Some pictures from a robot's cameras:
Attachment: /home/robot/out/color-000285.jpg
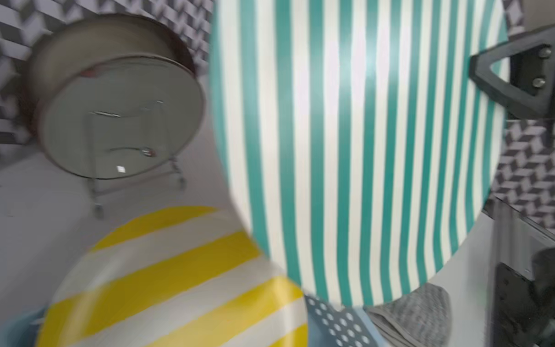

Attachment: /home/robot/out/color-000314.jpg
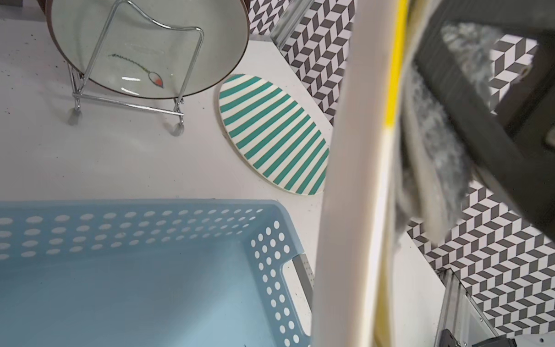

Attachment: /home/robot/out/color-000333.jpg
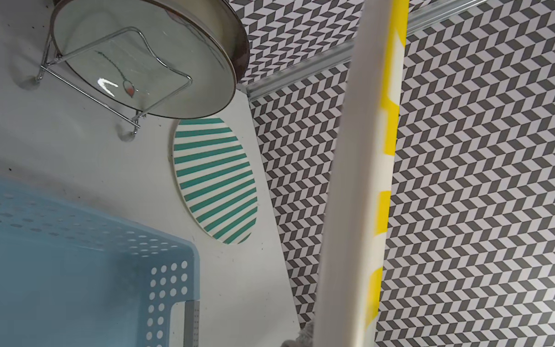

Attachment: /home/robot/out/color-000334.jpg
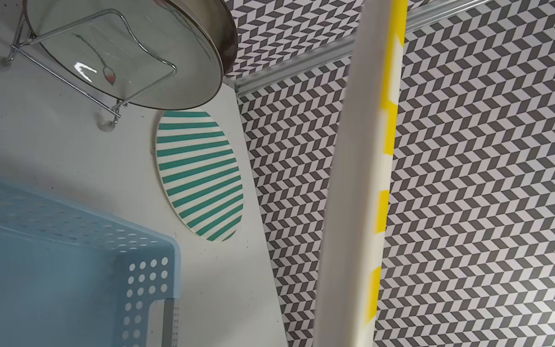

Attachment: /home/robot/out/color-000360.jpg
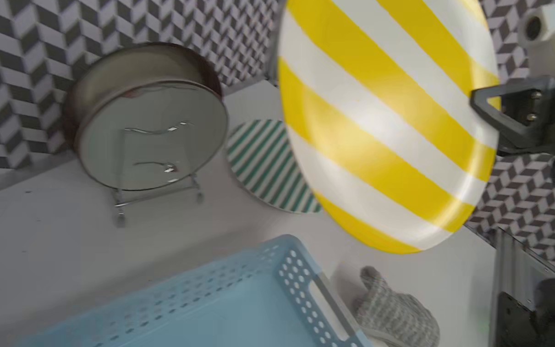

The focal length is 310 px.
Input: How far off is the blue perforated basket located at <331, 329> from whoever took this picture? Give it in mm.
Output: Approx. 383 mm.
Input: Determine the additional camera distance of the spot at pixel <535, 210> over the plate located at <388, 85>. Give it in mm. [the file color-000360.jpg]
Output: Approx. 375 mm.
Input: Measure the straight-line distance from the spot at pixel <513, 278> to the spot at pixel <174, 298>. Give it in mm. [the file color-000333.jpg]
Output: Approx. 691 mm.
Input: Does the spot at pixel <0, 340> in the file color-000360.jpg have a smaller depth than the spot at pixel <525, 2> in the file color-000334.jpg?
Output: Yes.
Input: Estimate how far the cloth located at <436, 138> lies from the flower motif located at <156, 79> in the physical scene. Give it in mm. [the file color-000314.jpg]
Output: Approx. 358 mm.
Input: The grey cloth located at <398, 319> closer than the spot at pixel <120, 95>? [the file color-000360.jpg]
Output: No.
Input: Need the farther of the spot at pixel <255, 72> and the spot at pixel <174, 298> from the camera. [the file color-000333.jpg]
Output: The spot at pixel <255, 72>.
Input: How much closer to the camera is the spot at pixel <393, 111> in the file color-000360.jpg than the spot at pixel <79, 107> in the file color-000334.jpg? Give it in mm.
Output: 157 mm.
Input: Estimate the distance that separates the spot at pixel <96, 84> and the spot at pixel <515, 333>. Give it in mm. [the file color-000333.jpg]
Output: Approx. 893 mm.
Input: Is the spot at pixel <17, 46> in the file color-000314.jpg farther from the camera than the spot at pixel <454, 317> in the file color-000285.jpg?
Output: No.
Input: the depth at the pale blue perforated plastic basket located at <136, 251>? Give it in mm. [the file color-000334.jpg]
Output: Approx. 399 mm.
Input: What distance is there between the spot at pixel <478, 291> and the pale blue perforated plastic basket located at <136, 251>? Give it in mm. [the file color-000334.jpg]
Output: Approx. 705 mm.
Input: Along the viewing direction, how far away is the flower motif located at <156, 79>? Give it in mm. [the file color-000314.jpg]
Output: Approx. 388 mm.
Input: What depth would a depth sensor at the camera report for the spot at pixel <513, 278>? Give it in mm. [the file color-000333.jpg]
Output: Approx. 633 mm.
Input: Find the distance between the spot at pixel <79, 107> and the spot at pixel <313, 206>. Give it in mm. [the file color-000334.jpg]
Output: Approx. 548 mm.
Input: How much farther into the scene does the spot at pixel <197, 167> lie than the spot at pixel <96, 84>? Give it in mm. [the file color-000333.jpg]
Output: Approx. 209 mm.
